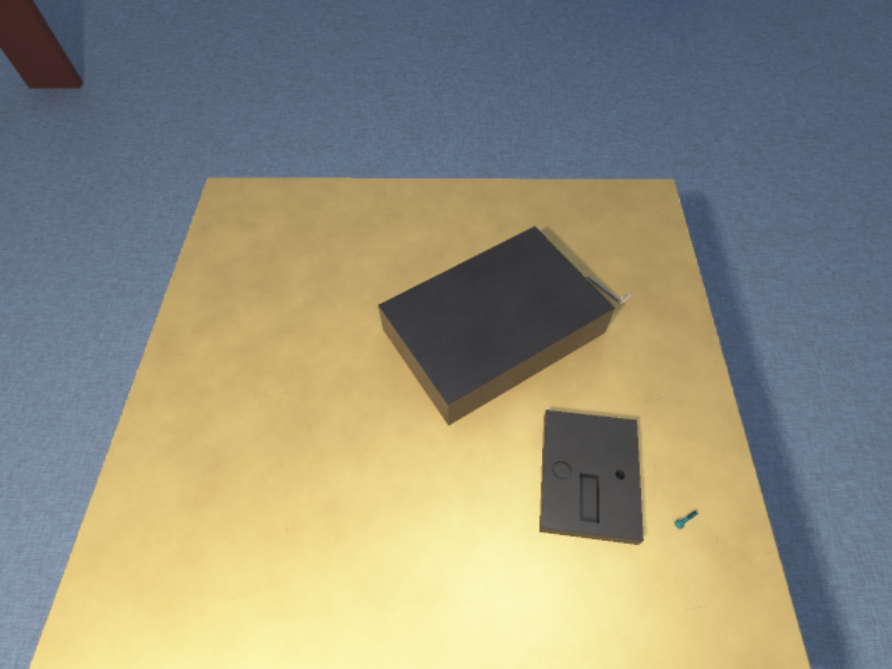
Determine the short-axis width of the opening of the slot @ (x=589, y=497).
2 cm
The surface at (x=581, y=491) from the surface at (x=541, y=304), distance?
22 cm
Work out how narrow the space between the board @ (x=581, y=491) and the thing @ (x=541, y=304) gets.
5 cm
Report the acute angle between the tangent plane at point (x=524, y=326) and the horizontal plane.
0 deg
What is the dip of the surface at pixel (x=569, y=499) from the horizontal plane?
0 deg
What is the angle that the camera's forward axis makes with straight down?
33 deg
